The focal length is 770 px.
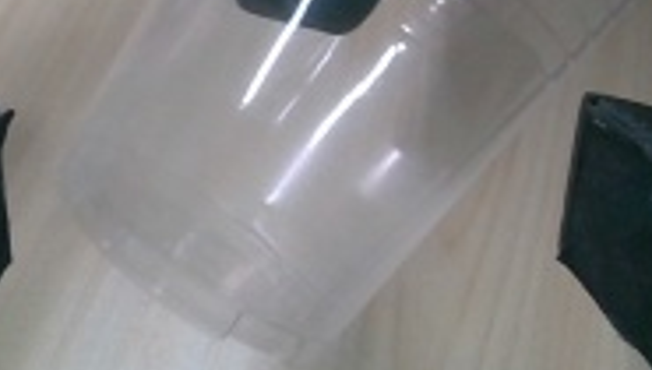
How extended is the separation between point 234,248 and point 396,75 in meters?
0.034

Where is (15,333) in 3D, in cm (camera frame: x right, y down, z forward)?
(-7.7, 3.7, 18.5)

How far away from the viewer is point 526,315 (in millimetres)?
185

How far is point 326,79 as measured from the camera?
0.364 feet

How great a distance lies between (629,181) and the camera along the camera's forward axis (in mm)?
93

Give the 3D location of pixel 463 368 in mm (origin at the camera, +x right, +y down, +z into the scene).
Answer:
(29, 39, 179)

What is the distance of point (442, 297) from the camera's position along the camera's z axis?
18.7 cm

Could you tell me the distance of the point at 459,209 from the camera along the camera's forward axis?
0.655 ft

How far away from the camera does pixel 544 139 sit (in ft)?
0.688

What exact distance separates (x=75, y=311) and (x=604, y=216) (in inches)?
5.26

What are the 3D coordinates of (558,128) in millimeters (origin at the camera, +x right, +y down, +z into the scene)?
(60, -15, 211)

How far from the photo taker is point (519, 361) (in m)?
0.179

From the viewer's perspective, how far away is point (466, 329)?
183mm

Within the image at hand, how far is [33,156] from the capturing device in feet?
0.698

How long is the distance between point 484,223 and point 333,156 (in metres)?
0.091

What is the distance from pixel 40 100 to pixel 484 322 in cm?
14.0

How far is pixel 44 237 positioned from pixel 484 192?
115mm
